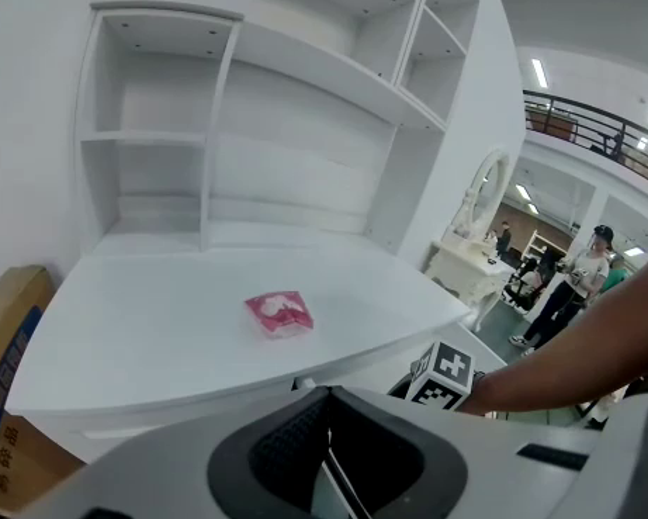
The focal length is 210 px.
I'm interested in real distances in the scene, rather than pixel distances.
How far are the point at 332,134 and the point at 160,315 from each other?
0.764m

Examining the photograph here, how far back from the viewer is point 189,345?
0.245 metres

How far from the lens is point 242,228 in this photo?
645mm

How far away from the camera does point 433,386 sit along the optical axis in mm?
223

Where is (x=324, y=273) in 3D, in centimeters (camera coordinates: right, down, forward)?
(0.0, 3.6, 53.8)

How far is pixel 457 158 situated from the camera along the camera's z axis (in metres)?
1.130

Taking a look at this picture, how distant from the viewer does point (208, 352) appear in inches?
9.67

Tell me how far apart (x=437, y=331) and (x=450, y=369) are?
47.0cm

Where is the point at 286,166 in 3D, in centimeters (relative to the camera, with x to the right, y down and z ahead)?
(-13.1, -32.5, 71.6)

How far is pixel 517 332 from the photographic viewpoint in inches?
88.71

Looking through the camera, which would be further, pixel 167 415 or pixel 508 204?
pixel 508 204

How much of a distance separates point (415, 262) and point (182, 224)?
4.529 ft

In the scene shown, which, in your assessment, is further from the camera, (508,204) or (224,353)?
(508,204)

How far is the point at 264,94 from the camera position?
0.572m

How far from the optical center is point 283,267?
1.658 feet

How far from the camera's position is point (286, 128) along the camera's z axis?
65.4 cm

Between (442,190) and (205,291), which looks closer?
(205,291)

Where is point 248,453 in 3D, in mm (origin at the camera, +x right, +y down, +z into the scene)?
(-22, 54, 44)

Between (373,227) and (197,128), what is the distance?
0.772 m

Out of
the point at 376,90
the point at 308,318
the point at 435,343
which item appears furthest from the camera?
the point at 376,90

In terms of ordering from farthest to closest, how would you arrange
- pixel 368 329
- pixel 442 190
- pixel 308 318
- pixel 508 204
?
pixel 508 204 > pixel 442 190 > pixel 368 329 > pixel 308 318

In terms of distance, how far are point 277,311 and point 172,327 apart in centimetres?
16.0

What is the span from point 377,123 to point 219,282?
82.9 centimetres
